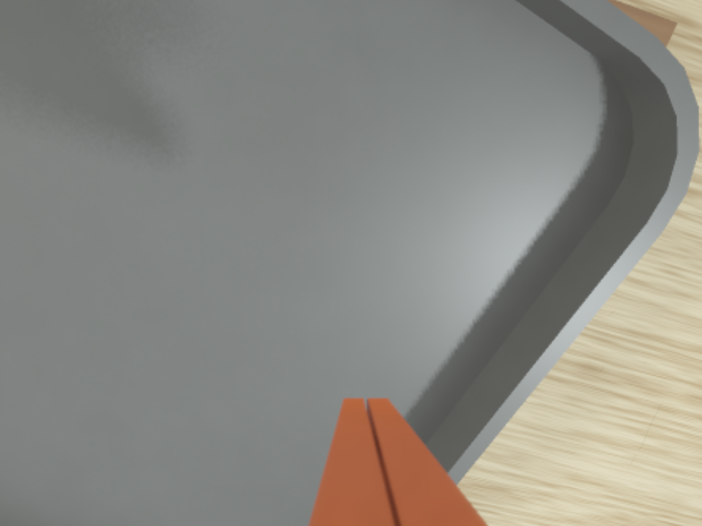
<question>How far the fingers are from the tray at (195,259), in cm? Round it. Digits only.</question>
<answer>12</answer>
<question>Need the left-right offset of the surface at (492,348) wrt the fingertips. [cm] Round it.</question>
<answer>right 6</answer>
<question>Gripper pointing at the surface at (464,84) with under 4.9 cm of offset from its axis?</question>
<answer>nope</answer>
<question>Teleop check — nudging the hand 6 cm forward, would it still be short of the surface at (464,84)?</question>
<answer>yep</answer>
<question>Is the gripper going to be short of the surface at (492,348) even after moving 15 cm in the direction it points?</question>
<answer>nope</answer>
